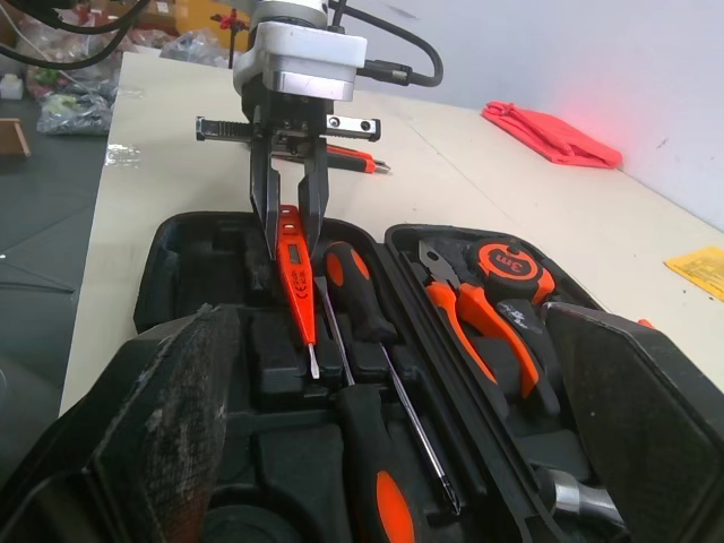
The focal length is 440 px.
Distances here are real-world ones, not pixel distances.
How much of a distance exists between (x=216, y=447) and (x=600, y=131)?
92.4 centimetres

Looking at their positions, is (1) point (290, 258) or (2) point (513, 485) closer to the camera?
(2) point (513, 485)

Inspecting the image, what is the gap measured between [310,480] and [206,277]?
0.14 meters

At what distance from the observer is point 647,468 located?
6.6 cm

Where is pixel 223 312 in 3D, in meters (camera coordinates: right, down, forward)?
(-0.028, 0.008, 0.093)

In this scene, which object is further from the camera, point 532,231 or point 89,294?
point 532,231

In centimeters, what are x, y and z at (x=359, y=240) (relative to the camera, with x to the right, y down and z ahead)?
(-0.2, -2.5, 32.3)

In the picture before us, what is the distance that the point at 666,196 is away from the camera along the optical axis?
0.72m

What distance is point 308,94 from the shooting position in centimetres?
21.9

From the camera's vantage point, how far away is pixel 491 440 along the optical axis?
0.680 feet

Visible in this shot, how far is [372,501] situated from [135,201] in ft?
0.88

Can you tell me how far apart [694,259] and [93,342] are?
1.984ft

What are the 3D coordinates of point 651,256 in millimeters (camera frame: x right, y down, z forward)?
(324, -21, 503)

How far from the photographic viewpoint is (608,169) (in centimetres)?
75.3

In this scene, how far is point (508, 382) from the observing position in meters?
0.25

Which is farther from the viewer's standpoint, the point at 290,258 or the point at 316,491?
the point at 290,258

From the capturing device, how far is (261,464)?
0.18 meters

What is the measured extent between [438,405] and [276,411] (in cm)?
7.8

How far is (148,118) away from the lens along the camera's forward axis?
458mm

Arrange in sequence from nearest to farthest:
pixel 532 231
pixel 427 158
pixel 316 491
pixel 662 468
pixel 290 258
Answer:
pixel 662 468, pixel 316 491, pixel 290 258, pixel 532 231, pixel 427 158

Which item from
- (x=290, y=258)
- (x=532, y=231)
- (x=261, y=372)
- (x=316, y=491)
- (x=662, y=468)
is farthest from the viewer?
(x=532, y=231)

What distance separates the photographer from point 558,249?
0.45 metres

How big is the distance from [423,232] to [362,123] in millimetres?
98
